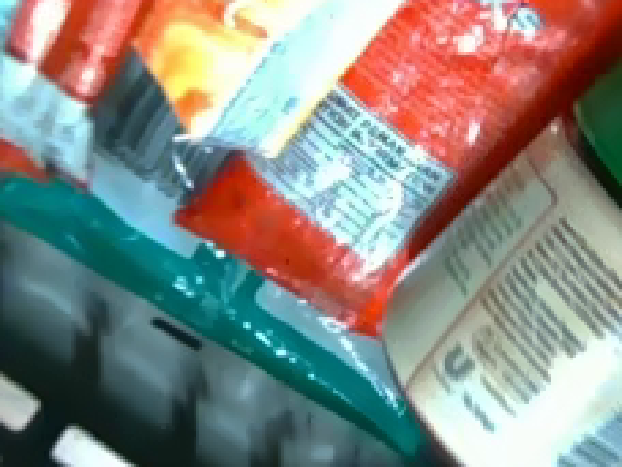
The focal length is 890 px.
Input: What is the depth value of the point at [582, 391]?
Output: Its depth is about 0.155 meters.
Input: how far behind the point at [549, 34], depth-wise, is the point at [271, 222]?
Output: 0.029 meters.
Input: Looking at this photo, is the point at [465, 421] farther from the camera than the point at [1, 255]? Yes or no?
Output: no
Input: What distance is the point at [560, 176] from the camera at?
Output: It's 0.161 meters away.
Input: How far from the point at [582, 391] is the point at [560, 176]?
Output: Somewhere around 0.040 meters.
